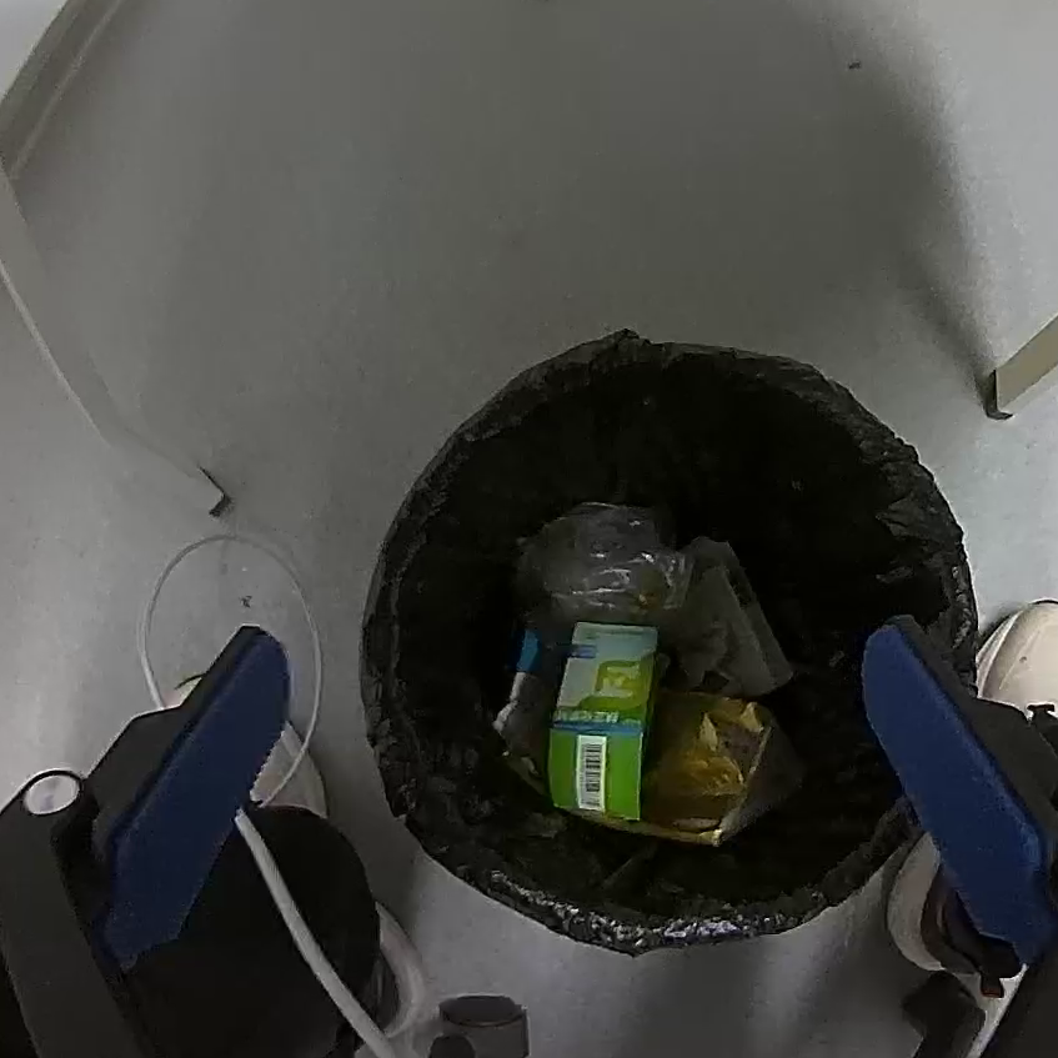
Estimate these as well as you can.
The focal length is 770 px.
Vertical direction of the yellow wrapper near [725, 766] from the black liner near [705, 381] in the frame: down
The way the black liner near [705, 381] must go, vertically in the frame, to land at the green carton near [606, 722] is down.
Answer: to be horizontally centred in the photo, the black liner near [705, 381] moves left.
